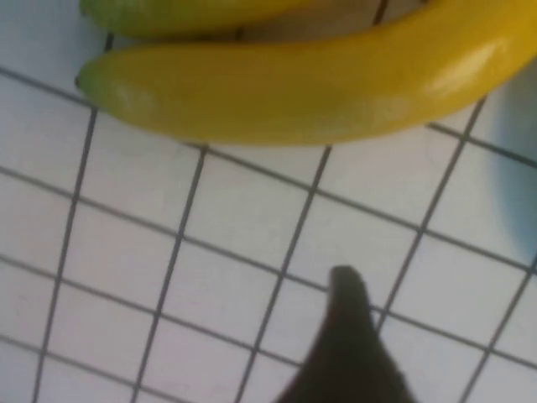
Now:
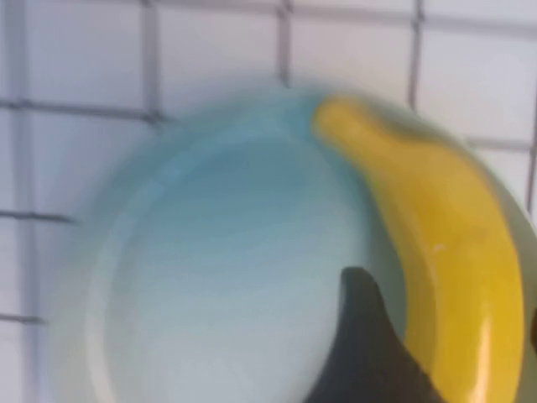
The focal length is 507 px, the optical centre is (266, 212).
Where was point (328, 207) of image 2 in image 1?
out of view
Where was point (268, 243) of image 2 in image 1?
out of view
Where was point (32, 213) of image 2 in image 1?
out of view
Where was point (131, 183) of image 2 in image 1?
out of view
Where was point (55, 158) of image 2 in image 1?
out of view
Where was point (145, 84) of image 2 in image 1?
out of view
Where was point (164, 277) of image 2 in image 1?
out of view
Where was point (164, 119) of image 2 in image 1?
out of view
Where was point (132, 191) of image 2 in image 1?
out of view
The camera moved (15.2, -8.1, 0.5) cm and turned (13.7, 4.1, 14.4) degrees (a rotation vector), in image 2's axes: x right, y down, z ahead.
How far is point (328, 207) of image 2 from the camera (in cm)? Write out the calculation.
In image 1: out of view, so can't triangulate
Depth by eye ≈ 19.9 cm
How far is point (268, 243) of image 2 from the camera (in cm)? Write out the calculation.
In image 1: out of view, so can't triangulate
Depth by eye ≈ 20.0 cm
